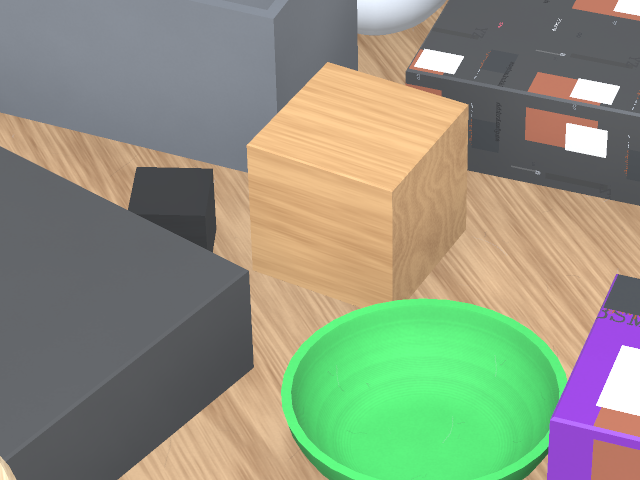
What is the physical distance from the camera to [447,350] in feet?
2.502

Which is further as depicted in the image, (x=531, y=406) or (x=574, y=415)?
(x=531, y=406)

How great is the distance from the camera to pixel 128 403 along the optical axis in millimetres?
727

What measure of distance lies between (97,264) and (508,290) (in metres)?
0.139

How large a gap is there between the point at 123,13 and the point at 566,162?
15.8 cm

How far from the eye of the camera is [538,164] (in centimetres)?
84.2

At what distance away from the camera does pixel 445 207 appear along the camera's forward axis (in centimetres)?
80.6

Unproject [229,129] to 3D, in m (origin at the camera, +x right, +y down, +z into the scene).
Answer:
(-0.031, -0.038, 0.848)

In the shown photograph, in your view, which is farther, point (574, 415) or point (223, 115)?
point (223, 115)

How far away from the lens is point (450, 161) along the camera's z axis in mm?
798

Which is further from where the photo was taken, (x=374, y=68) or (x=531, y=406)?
(x=374, y=68)

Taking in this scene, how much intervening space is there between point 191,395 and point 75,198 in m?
0.076

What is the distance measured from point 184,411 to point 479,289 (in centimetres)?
11.2

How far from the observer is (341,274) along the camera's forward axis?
0.794 m

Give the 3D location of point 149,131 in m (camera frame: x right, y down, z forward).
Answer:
(-0.060, -0.038, 0.864)

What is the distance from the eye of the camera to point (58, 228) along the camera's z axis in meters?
0.769

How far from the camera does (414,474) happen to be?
28.85 inches
